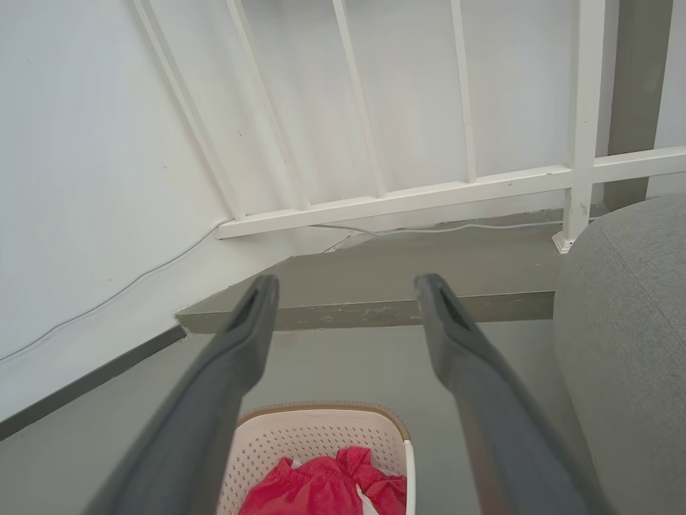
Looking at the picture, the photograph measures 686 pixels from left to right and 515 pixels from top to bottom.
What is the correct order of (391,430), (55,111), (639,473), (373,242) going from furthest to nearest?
(373,242), (55,111), (391,430), (639,473)

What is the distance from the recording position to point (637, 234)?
355 mm

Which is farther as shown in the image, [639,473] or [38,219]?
[38,219]

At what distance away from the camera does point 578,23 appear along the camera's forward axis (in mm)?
549

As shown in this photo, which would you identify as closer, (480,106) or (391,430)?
(391,430)

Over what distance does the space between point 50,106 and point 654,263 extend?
99.5 cm

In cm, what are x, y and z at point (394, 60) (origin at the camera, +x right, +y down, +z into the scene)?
(12.7, -48.0, 84.8)

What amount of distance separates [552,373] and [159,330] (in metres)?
0.925

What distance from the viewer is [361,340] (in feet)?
2.567

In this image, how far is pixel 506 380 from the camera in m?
0.073

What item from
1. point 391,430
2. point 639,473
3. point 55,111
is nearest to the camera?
point 639,473

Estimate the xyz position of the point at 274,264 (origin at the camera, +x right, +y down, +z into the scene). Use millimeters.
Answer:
(-207, 21, 1056)

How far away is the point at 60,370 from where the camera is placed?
33.31 inches

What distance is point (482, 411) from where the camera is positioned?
70 millimetres

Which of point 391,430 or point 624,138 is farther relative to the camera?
point 624,138

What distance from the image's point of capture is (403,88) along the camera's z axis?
0.877 metres

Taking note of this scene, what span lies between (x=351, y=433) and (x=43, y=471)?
27.31 inches

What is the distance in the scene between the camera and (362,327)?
814 millimetres

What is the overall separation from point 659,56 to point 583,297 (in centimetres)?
63.7

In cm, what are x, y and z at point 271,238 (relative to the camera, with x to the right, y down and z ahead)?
(-20.7, -5.5, 102.5)

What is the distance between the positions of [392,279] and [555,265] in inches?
13.24

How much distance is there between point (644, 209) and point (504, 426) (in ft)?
1.455

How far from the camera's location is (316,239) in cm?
108.0
